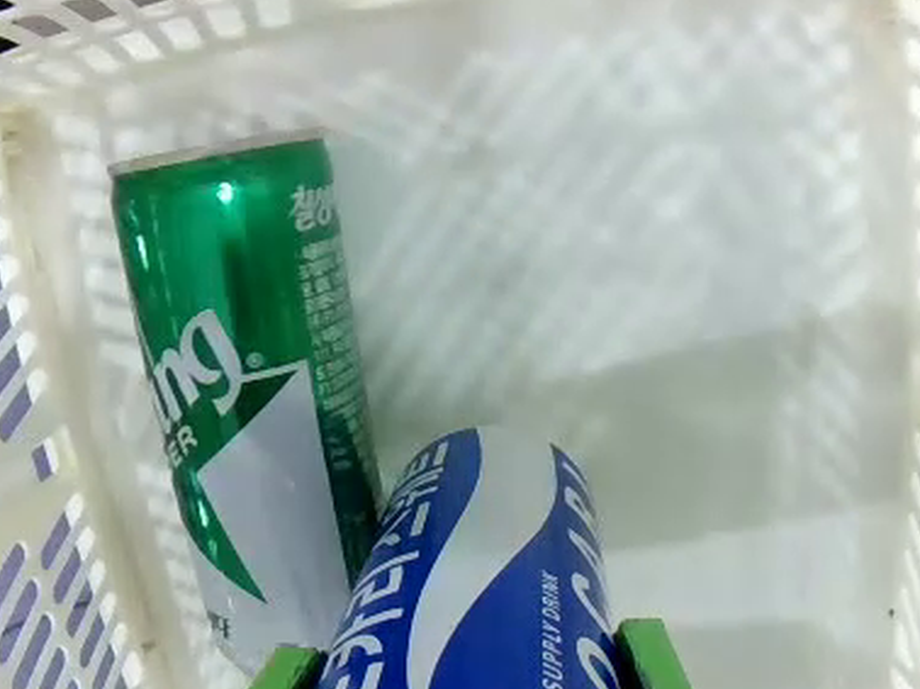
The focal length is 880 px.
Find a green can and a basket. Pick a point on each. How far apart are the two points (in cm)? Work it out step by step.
Green can: pixel (230, 230), depth: about 17.2 cm
Basket: pixel (792, 171), depth: about 19.9 cm
Offset in the image plane: about 12.9 cm
Depth offset = 19.9 - 17.2 = 2.7 cm
Total distance = sqrt(offset in the image plane^2 + depth offset^2) = sqrt(12.9^2 + 2.7^2) = 13.2 cm
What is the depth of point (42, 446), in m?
0.230
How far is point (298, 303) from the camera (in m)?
0.184
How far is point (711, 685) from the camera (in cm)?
25.6
